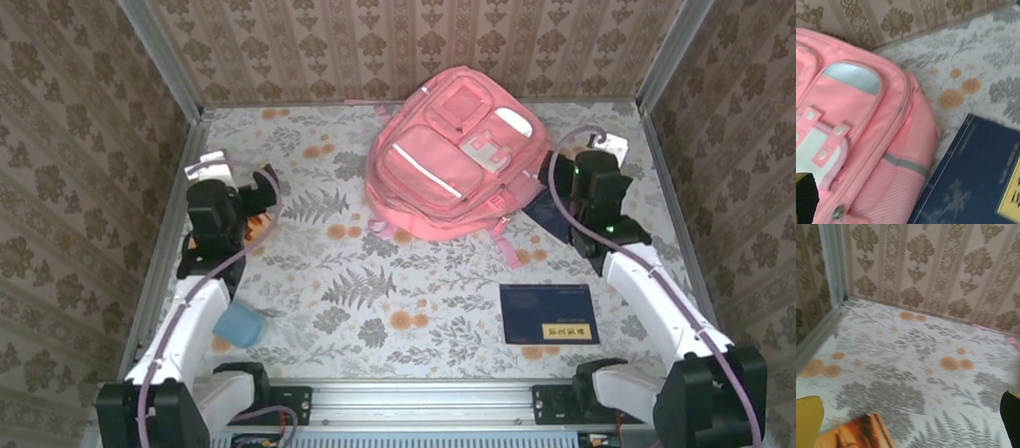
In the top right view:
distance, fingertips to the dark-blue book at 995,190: 21.6cm
